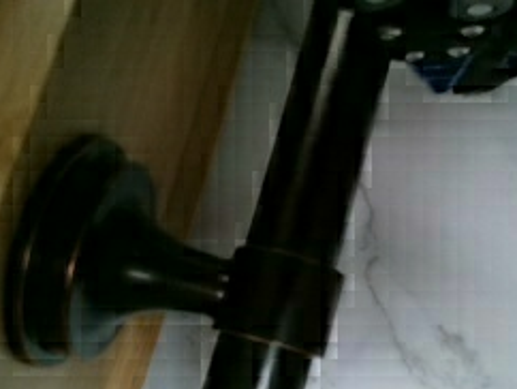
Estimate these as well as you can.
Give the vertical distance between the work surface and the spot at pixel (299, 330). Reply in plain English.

Its height is 9.6 centimetres.

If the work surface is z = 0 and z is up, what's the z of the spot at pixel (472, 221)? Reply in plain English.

Its height is 0.0 centimetres.

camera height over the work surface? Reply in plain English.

The camera is at 22.8 centimetres.

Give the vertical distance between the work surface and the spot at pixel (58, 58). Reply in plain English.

It's 13.0 centimetres up.

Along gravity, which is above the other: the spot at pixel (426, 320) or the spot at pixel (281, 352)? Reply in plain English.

It's the spot at pixel (281, 352).

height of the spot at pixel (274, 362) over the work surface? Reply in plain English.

Its height is 9.6 centimetres.

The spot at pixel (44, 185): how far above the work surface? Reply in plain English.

It's 11.6 centimetres up.

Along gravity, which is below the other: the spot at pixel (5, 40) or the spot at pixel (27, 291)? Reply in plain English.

It's the spot at pixel (27, 291).

